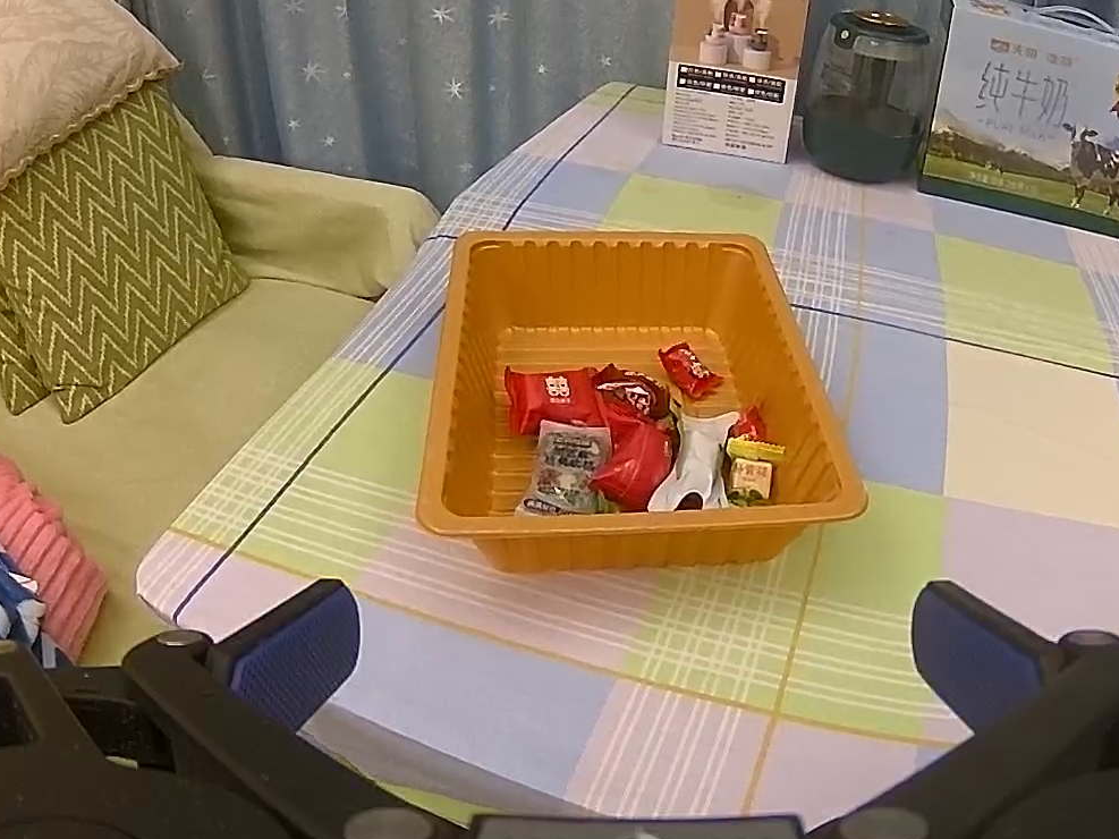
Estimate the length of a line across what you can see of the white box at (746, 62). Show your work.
Actual size ~ 13.2 cm
Endpoints: (669, 51), (799, 70)
Size in the image = sqrt((799 - 669)**2 + (70 - 51)**2) = 131 px
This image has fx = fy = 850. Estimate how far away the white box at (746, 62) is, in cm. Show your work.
Depth = focal length * actual size / size in the image = 850 * 13.2 / 131 = 85.6 cm
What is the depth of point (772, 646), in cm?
40.7
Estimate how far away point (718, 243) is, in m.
0.589
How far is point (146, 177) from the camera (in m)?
1.027
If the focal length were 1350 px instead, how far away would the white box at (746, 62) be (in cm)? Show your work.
Depth = focal length * actual size / size in the image = 1350 * 13.2 / 131 = 136.0 cm
